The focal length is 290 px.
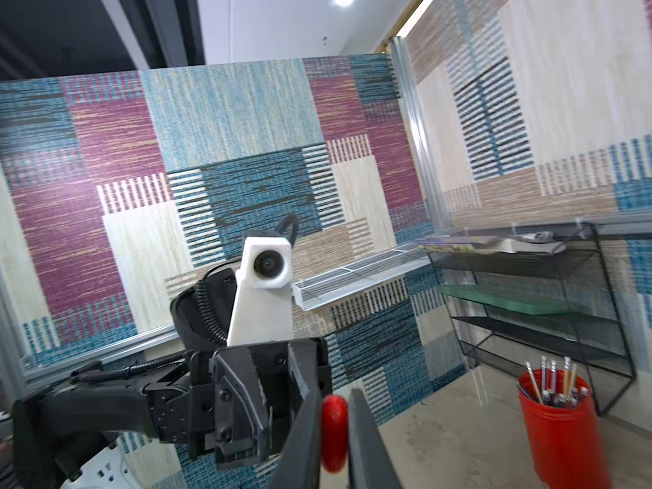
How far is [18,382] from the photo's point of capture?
563 mm

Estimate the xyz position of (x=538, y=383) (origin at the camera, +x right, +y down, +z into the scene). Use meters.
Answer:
(0.394, 0.240, 0.533)

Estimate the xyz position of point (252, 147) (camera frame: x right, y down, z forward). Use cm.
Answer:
(-17.9, -22.5, 73.2)

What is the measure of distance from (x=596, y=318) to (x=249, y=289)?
2.294ft

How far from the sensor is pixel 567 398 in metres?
0.443

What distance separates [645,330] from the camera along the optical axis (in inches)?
19.94

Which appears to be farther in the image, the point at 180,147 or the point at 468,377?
the point at 468,377

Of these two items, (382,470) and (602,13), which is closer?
(382,470)

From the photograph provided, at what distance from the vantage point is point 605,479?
0.455 metres

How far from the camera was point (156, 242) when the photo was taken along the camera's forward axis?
660mm

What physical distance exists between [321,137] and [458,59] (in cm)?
36.9

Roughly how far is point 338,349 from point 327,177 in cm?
43.4

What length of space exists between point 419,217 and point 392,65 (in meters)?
0.432

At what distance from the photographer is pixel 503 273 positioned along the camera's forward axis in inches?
29.09

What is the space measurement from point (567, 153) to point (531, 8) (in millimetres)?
253

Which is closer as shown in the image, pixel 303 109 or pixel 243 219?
pixel 243 219

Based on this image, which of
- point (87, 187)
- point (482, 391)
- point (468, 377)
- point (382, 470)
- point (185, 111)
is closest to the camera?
point (382, 470)

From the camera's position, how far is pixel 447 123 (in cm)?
76.7

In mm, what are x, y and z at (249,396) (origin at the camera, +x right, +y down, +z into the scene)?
(-45, 83, 174)

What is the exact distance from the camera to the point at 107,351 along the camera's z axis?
61.1cm

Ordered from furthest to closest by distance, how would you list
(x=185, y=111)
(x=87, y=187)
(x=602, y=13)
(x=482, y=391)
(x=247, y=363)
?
(x=482, y=391)
(x=185, y=111)
(x=87, y=187)
(x=602, y=13)
(x=247, y=363)

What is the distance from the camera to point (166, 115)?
2.195ft

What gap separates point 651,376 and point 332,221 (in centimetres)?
69.9
